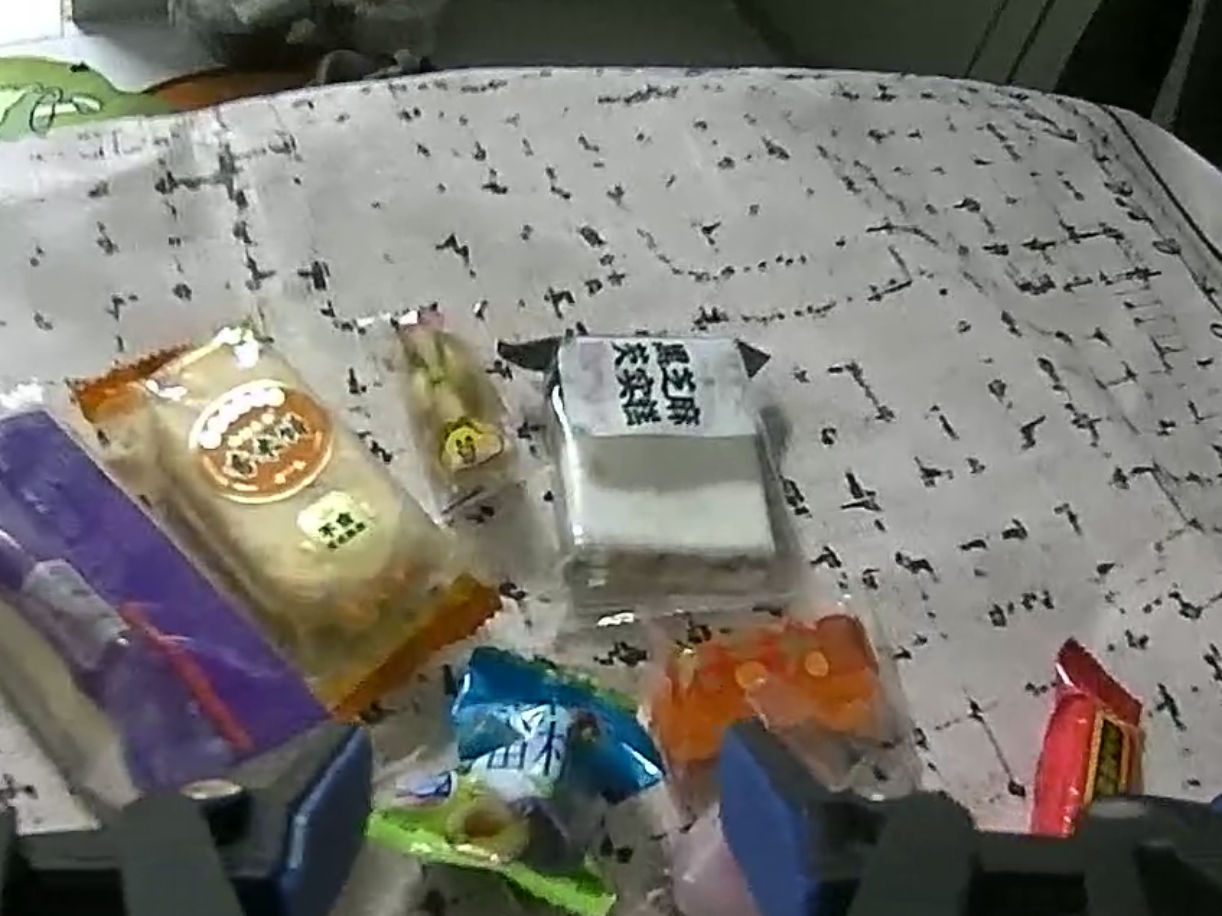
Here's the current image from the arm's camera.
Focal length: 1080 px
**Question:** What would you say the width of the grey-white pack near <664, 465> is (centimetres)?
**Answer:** approximately 5.4 centimetres

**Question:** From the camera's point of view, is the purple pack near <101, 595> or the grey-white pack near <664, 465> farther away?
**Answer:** the grey-white pack

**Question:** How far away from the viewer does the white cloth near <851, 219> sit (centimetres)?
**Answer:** approximately 33.0 centimetres

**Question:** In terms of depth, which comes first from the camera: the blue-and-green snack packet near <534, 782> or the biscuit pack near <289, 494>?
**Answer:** the blue-and-green snack packet

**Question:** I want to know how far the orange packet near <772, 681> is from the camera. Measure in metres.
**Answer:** approximately 0.218 metres

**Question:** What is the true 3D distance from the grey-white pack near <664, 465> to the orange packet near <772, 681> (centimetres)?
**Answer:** approximately 5.7 centimetres

